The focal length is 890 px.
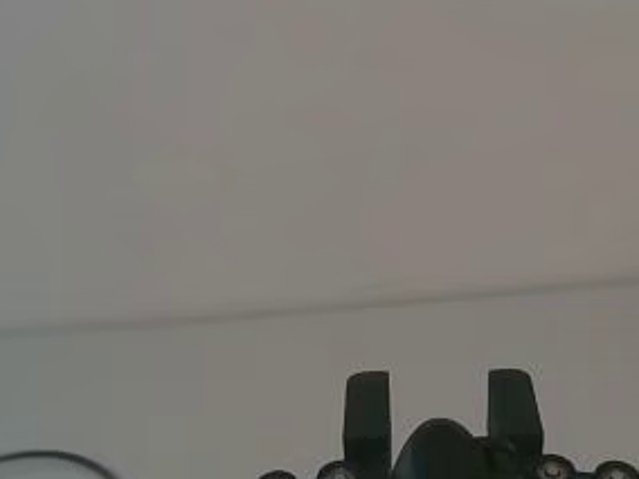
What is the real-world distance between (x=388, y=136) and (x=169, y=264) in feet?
0.814

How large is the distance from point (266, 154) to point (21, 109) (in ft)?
0.738

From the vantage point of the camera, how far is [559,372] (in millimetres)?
545

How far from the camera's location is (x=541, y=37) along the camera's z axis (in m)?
0.562

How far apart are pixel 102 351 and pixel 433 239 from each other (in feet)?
0.954

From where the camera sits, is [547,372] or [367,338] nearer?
[547,372]

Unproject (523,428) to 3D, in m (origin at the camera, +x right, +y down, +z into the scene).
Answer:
(0.034, 0.032, 0.146)

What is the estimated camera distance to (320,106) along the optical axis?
0.650 meters

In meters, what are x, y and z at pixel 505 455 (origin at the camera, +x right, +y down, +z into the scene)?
(0.030, 0.035, 0.141)

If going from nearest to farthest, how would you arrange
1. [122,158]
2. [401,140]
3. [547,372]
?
[547,372] → [401,140] → [122,158]

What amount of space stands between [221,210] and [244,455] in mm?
231

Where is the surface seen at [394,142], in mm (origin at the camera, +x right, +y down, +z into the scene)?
(56, -70, 642)

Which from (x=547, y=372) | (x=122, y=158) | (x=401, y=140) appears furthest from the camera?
(x=122, y=158)

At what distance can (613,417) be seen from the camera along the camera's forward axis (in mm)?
494

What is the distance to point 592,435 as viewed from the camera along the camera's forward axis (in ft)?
1.594

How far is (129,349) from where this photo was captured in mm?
738

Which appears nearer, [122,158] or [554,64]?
[554,64]

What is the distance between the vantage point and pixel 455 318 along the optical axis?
24.92 inches

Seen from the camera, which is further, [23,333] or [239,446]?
[23,333]

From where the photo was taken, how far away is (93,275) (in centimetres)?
82.7

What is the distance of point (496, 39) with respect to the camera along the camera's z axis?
57.5cm

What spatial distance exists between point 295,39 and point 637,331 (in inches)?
12.15

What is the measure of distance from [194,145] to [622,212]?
1.089 feet
